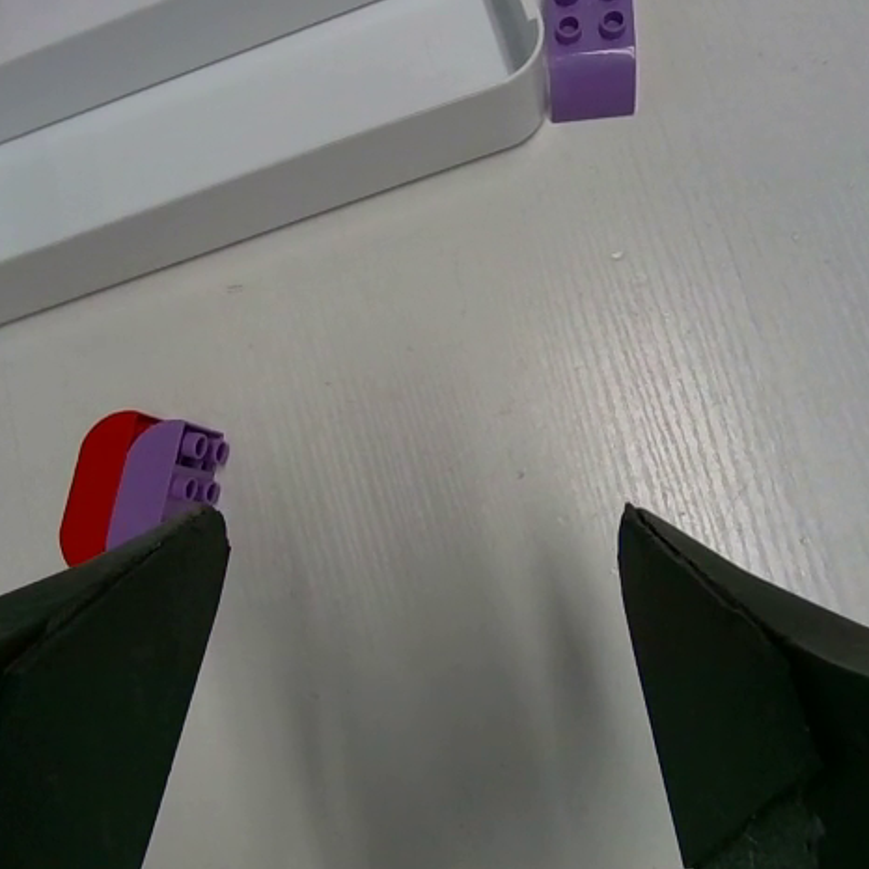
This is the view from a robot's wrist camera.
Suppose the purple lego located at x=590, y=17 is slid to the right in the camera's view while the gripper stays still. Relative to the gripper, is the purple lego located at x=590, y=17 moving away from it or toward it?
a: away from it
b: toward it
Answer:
a
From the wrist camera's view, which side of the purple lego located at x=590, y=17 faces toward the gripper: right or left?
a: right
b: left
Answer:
b
